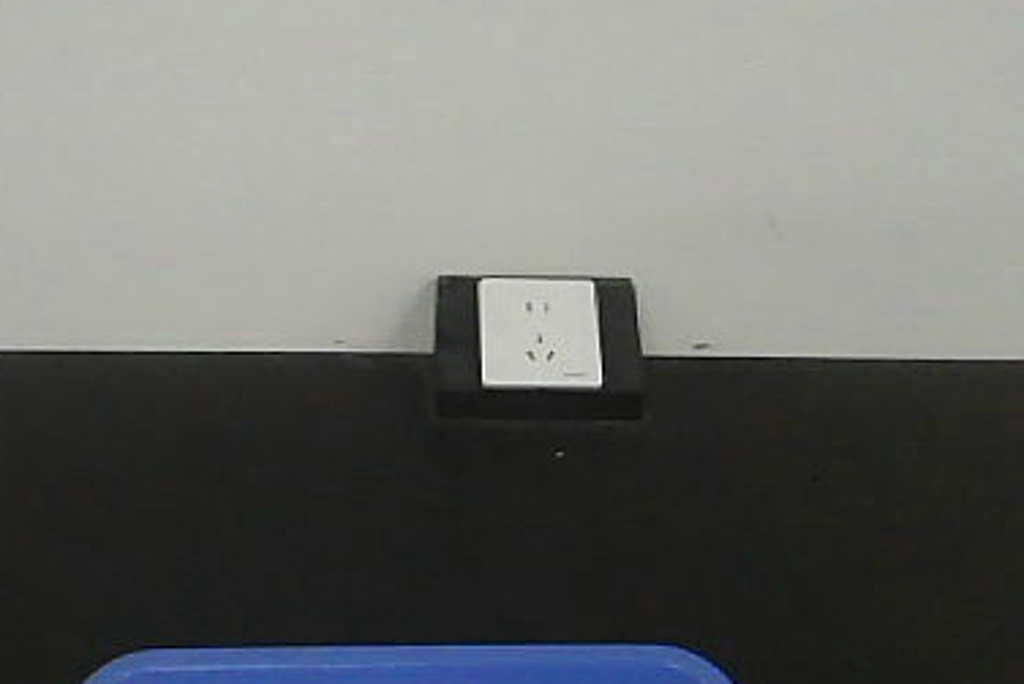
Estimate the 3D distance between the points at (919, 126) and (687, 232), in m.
0.178
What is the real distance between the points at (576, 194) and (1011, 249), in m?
0.328
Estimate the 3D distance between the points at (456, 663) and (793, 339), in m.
0.446
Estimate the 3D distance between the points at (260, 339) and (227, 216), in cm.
10.4
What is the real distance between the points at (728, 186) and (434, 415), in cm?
26.8
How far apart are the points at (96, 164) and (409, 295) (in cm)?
25.0
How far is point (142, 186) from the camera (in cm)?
96.9
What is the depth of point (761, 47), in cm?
92.3
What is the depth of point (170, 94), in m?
0.943
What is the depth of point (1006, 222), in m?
0.986
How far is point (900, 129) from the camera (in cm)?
95.4
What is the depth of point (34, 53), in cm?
92.8
